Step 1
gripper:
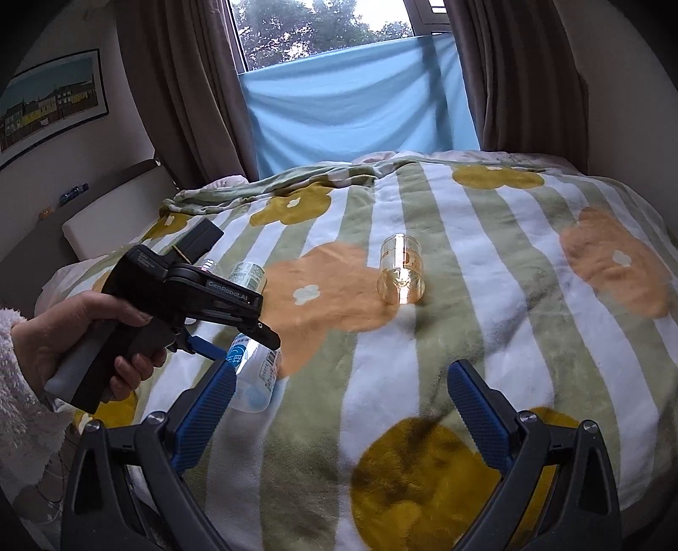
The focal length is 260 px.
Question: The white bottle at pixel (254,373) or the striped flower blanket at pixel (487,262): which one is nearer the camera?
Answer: white bottle

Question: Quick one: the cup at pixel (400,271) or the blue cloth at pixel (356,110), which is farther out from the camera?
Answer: blue cloth

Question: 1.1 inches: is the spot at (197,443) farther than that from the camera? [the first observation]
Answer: Yes.

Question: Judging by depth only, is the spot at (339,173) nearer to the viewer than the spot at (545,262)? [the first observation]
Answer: No.

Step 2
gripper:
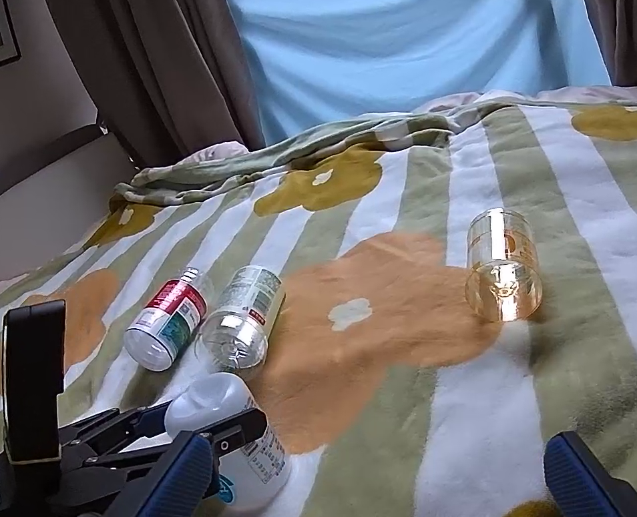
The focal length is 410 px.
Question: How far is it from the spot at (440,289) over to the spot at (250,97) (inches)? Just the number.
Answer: 42

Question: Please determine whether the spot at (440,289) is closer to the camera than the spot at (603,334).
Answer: No.

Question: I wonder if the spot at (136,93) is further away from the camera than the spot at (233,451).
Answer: Yes.

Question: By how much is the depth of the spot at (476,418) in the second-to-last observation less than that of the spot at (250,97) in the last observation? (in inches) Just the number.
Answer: 44

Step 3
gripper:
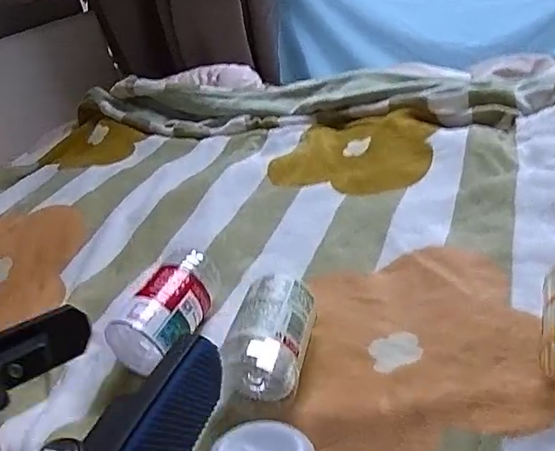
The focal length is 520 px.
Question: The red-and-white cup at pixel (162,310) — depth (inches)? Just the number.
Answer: 17

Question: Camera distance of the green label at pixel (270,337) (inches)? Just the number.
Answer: 15

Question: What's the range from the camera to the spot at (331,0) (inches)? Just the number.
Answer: 49

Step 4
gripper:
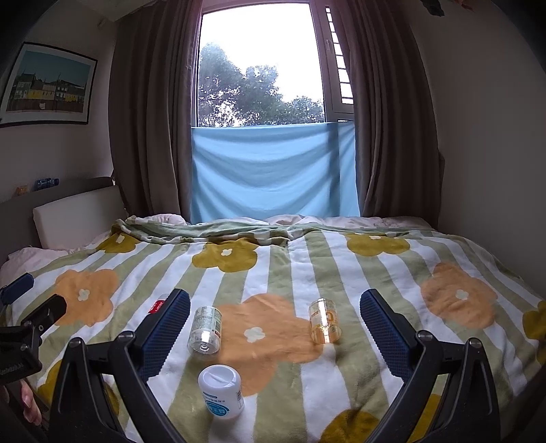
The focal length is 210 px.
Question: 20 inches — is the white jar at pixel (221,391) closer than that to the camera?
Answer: Yes.

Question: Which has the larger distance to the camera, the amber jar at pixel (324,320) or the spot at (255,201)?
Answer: spot at (255,201)

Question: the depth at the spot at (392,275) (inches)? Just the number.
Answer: 21

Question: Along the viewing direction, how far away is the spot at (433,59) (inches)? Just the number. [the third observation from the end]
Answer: 42

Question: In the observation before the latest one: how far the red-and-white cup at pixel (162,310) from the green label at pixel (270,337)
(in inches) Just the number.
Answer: 5

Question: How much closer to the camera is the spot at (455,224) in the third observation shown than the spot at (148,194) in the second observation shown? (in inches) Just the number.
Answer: 17

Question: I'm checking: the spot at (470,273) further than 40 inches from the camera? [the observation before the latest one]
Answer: No.

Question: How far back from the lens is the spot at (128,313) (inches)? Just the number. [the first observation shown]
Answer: 6

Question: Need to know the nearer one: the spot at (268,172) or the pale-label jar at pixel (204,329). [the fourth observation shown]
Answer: pale-label jar at pixel (204,329)

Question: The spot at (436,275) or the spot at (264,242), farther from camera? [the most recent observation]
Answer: spot at (264,242)

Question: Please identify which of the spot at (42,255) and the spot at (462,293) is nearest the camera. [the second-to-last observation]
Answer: spot at (462,293)

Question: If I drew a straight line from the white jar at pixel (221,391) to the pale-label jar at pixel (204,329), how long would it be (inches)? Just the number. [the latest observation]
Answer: 6

